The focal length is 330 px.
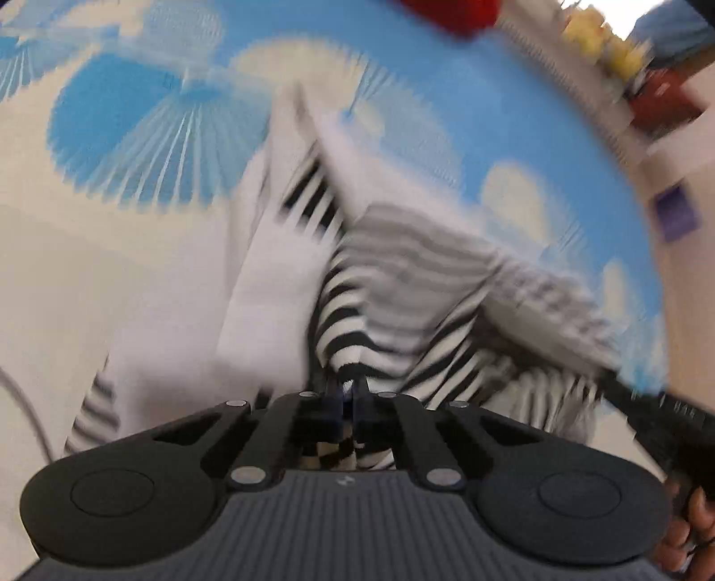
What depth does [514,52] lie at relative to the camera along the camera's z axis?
0.636m

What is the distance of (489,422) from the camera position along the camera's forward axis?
82 millimetres

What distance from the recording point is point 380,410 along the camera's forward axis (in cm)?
10.2

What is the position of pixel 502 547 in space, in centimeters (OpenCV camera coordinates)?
(2.5, 4.0, 3.8)

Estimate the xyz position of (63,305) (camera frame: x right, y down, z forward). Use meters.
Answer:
(-0.176, 0.004, 0.149)

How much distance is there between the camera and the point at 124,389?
6.11 inches

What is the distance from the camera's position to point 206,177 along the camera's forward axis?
211mm

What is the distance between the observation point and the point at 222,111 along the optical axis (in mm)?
230

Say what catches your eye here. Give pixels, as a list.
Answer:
- purple box [674,214]
- black-and-white striped garment [402,304]

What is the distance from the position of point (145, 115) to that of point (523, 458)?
1.005 ft

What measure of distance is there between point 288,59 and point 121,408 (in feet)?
1.142

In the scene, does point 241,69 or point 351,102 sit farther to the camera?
point 351,102

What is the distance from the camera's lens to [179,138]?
209 mm

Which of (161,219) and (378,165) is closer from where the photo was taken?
(161,219)

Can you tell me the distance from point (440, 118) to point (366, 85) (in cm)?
10.2

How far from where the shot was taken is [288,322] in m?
0.210

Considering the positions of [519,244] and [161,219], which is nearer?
[161,219]

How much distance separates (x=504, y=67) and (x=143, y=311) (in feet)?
2.599
